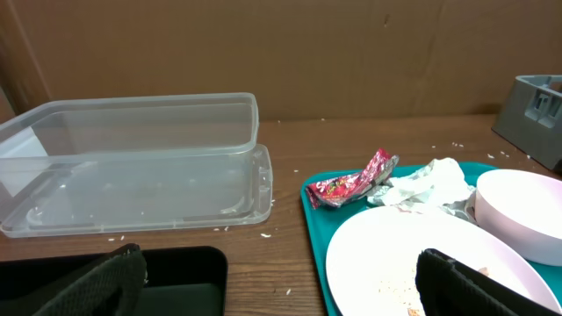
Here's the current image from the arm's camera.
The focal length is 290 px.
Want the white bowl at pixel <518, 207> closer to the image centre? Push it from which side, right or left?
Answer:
right
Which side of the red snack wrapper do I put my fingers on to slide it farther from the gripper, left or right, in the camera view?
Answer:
left
